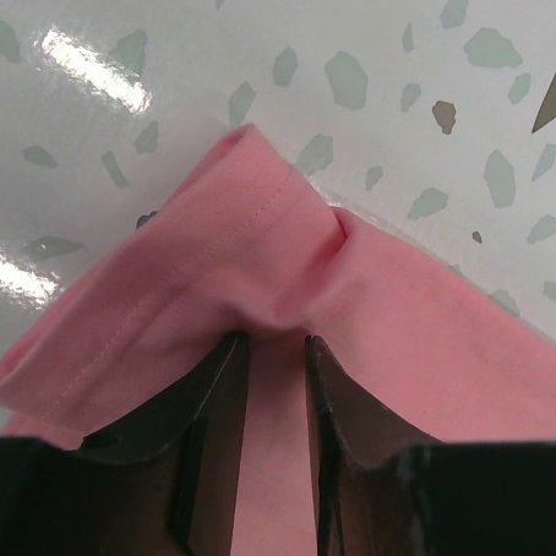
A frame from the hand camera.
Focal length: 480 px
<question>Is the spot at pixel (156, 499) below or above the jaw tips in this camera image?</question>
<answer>below</answer>
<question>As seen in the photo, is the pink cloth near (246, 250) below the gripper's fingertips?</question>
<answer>no</answer>
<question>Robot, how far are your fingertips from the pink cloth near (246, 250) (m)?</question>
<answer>0.031m</answer>
